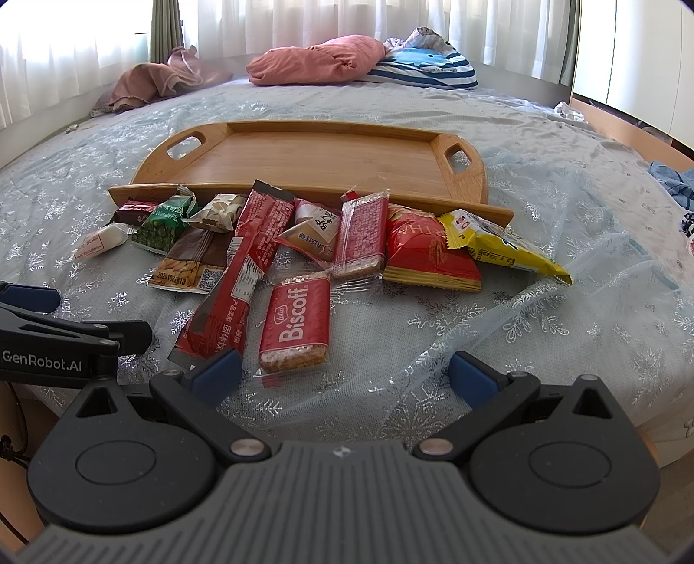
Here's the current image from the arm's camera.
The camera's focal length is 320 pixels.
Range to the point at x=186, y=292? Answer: From the lens, the point at x=186, y=292 is about 18.3 cm away.
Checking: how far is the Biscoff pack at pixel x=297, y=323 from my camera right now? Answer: Seen from the camera, the Biscoff pack at pixel x=297, y=323 lies at a depth of 15.6 cm.
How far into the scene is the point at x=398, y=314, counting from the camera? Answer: The point at x=398, y=314 has a depth from the camera of 16.9 cm.
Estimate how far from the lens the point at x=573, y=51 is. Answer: The camera is separated from the point at x=573, y=51 by 108.1 cm.
